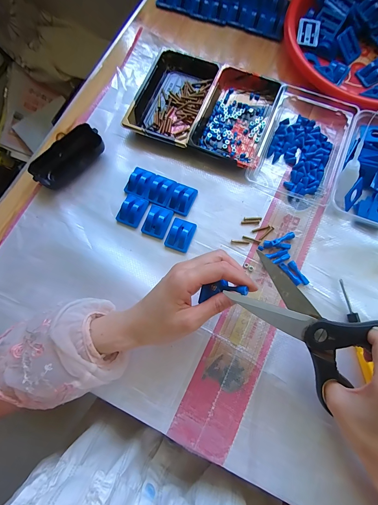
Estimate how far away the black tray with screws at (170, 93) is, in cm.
40.9
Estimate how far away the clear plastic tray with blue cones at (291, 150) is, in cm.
37.9
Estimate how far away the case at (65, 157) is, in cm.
38.1
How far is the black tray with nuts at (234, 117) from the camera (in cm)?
39.3
